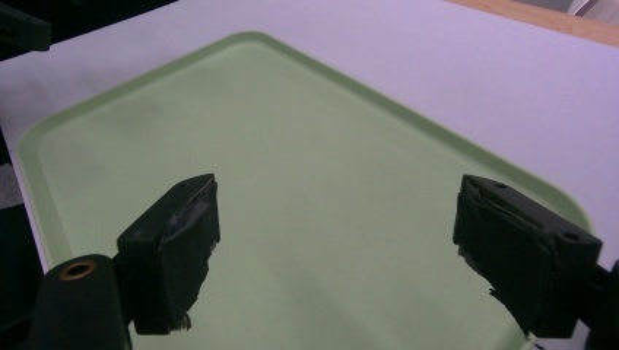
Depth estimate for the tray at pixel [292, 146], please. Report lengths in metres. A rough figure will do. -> 0.26m
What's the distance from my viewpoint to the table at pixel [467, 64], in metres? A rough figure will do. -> 0.32m
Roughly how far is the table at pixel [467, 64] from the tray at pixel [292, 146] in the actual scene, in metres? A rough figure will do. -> 0.20m
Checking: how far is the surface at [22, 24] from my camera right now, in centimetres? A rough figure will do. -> 22cm
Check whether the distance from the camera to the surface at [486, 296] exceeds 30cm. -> no
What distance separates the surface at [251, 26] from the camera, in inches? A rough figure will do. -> 16in
